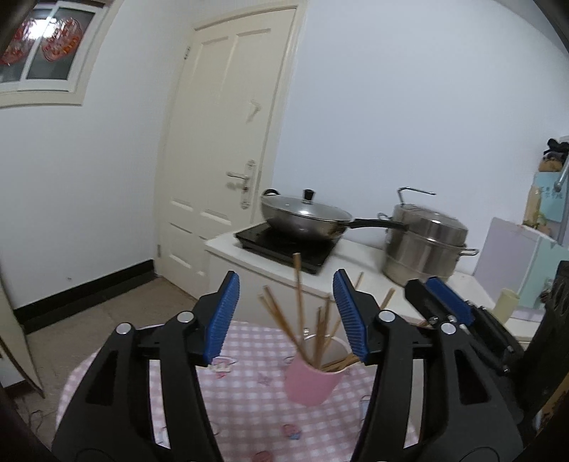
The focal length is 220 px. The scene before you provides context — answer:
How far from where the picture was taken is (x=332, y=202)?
0.96 metres

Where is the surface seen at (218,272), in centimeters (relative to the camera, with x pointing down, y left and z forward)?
(15.9, 20.4, 62.6)

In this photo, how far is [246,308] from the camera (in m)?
0.60

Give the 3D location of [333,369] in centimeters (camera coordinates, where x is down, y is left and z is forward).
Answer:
(20.9, -6.5, 25.1)

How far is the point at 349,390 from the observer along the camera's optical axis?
11.36 inches

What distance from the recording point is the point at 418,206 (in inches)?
23.73

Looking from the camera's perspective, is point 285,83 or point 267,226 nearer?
point 267,226

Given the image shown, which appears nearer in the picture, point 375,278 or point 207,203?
point 375,278

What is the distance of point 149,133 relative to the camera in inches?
49.38

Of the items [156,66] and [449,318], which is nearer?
[449,318]

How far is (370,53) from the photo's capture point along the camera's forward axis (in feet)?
2.48

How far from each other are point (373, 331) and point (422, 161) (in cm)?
92.5

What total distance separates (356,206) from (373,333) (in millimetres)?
889

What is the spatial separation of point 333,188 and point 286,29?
36.75 inches

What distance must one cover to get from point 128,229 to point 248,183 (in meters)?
1.01

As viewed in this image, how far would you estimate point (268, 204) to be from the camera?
675 mm

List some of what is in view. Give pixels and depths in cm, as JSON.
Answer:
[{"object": "cream door", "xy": [221, 142], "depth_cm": 113.6}, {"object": "lidded wok", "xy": [306, 220], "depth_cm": 61.6}, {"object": "pink cup", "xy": [312, 382], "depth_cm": 23.6}, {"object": "black induction cooktop", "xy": [285, 245], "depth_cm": 64.3}, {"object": "desk", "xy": [249, 384], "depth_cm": 28.2}]

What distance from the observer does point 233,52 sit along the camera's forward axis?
1.02m
